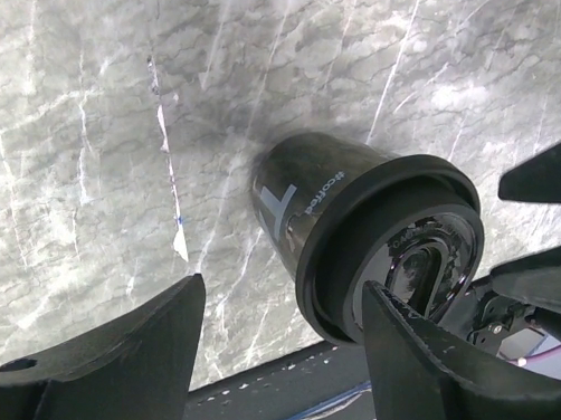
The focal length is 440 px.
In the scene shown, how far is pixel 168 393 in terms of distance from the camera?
109 millimetres

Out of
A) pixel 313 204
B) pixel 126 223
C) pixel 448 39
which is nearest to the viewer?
pixel 313 204

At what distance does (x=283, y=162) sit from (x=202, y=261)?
0.259 feet

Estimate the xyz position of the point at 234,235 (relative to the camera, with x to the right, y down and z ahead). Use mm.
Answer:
(-27, 15, 256)

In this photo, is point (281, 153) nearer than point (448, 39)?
Yes

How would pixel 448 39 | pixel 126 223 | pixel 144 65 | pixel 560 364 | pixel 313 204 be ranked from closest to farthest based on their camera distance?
pixel 313 204 < pixel 144 65 < pixel 126 223 < pixel 448 39 < pixel 560 364

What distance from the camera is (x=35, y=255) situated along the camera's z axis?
0.695 feet

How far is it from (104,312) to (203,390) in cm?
10.0

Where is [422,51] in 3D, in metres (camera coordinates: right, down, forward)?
(0.084, -0.093, 0.260)

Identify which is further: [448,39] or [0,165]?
[448,39]

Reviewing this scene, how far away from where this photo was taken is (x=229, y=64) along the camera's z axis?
21.5 cm

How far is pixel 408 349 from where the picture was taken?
8.5 centimetres

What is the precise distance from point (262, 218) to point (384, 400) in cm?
13.2

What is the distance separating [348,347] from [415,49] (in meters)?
0.225

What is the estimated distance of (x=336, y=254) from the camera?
0.160 m

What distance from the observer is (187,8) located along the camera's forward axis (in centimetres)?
19.7

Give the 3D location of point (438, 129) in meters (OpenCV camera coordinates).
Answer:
(0.105, -0.054, 0.290)

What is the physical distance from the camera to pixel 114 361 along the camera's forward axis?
0.079 meters

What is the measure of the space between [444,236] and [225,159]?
12.0 centimetres

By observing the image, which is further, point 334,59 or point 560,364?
point 560,364

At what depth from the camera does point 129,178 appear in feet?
0.710

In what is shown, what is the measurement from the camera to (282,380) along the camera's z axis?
0.327 m
